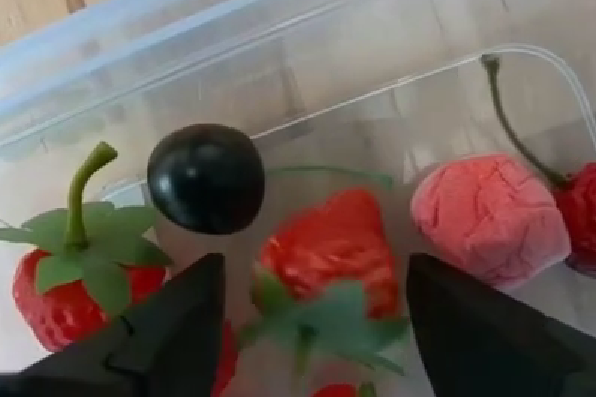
Provide the 3D position vector of the dark berry in the camera's frame, axes x right, y down, z forward, in m.
(-0.015, -0.003, 0.098)

Tell me the x, y and z of the strawberries as seen from the camera, in m, with x right, y down, z forward.
(0.009, 0.012, 0.099)

